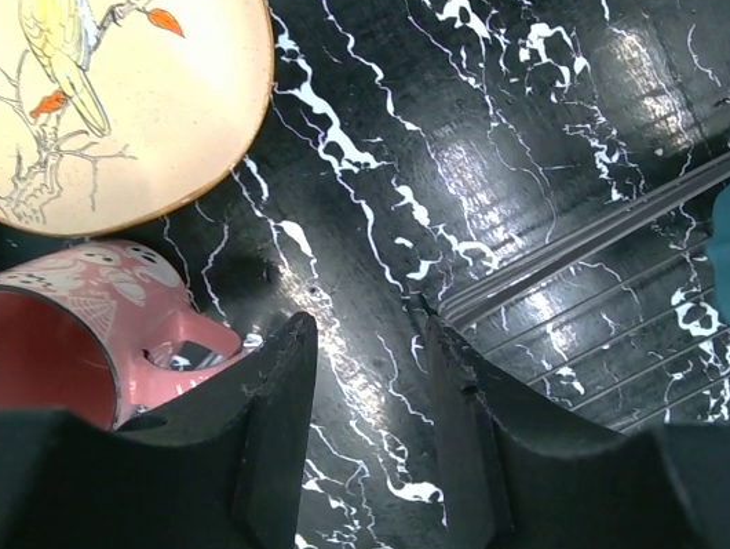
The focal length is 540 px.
Sideways bump of the pink mug @ (21, 331) with the gripper: leading edge is right or left, camera view?
Answer: left
Does the part of the tan floral plate @ (106, 46) lie within pixel columns 0 to width / 2?
Answer: yes
Suppose you tipped the photo onto its side so its top edge faced right. Which of the bird drawing @ (61, 29) or the pink mug @ (21, 331) would sit nearer the left edge?
Answer: the pink mug
